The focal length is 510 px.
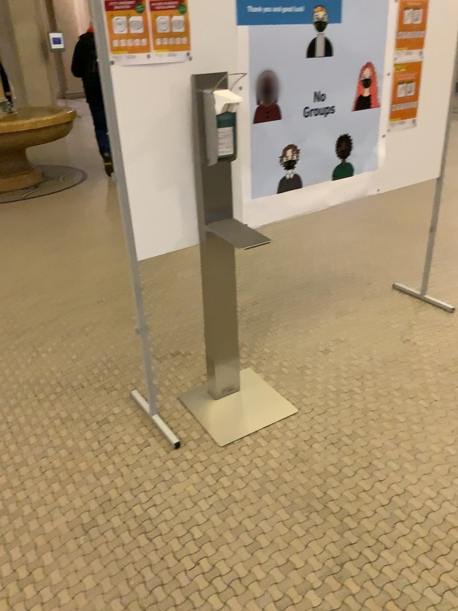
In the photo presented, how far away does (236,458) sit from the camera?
6.45ft

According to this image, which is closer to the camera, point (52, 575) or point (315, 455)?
point (52, 575)

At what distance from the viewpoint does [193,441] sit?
2.06m

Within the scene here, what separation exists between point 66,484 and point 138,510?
313 mm

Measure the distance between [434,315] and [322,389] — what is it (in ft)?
3.22

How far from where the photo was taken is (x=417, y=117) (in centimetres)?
252

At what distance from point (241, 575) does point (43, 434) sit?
3.44 feet

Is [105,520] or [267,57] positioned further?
[267,57]

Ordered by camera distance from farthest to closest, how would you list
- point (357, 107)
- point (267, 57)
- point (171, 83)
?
point (357, 107) → point (267, 57) → point (171, 83)

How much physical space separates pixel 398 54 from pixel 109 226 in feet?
9.86

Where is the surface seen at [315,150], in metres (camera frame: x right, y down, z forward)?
(0.38, -0.64, 2.19)

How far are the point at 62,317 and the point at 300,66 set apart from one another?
1980mm

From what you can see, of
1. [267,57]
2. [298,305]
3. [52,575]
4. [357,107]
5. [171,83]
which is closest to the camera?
[52,575]

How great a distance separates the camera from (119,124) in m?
1.65

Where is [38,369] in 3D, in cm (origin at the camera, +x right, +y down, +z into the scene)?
(-97, 36, 258)

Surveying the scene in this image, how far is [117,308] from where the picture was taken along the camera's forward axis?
316 cm

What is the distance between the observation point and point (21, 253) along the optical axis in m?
4.11

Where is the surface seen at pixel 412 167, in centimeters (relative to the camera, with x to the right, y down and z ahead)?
(96, -68, 262)

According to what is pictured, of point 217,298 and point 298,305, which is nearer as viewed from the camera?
point 217,298

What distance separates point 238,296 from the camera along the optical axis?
3.25 metres

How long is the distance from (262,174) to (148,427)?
1.16 meters

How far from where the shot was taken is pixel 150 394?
2.28m

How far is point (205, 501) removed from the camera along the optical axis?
1783 mm
